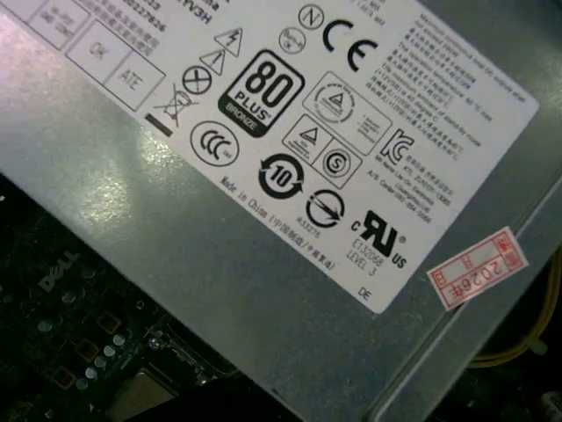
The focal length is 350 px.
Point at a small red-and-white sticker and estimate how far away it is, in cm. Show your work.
Position in the image: (479, 268)
Edge pixels: (437, 292), (518, 245)
Size in pixels = sqrt((518 - 437)^2 + (292 - 245)^2) = 94 px
Real size ≈ 1.5 cm
Depth = focal length * real size / size in pixels = 350 * 1.5 / 94 = 5.6 cm
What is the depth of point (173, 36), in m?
0.053
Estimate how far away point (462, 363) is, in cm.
5.3
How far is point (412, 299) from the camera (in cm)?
5.3
